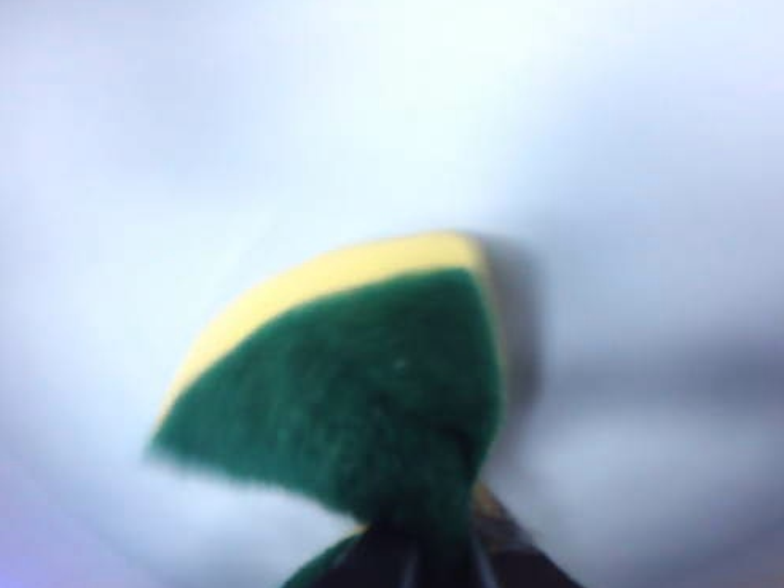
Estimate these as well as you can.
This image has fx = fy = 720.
gripper opening for the sponge located at 343,388 (inches) = 3
the sponge located at 343,388 camera distance (inches) = 6
